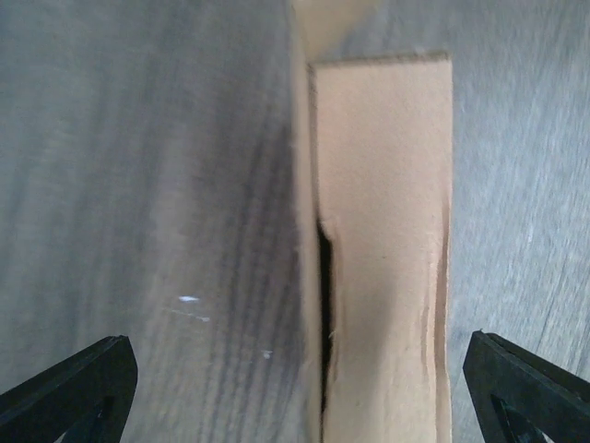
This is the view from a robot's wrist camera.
<question>Find the depth of the point at (571, 333). Roughly is fine. Tell me briefly.</question>
<answer>215 mm or so.</answer>
<question>How far away from the viewer does the point at (525, 188) sit? Roughly is fine. Tell me briefly.</question>
<answer>Estimated at 212 mm.</answer>
<question>Camera-to-point at (443, 343) range? Roughly is fine. Tell me briefly.</question>
<answer>133 mm or so.</answer>
<question>From this vantage point, how far off is the point at (438, 232)? Roughly is fine. Tell me briefly.</question>
<answer>About 130 mm.</answer>
<question>Roughly how far is the point at (341, 345) from the point at (461, 301) in the actual scene? Roughly is fine. Tell me briefly.</question>
<answer>About 119 mm.</answer>
<question>What is the distance between the camera and the point at (462, 42)? Roughly is fine. Tell me briefly.</question>
<answer>That's 211 mm.</answer>
<question>Find the distance between the point at (461, 301) and the camera. Roughly is fine. Tell me briefly.</question>
<answer>About 221 mm from the camera.</answer>
<question>Measure the straight-line distance from the point at (525, 188) to the point at (462, 42). Roughly is fine. Tell me briefly.</question>
<answer>Approximately 94 mm.</answer>
